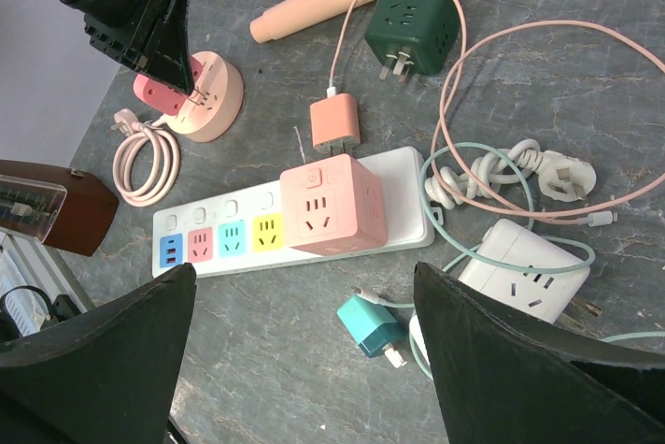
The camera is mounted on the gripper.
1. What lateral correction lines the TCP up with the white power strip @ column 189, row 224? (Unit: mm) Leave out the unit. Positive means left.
+124
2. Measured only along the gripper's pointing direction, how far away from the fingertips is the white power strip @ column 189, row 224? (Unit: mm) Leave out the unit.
189
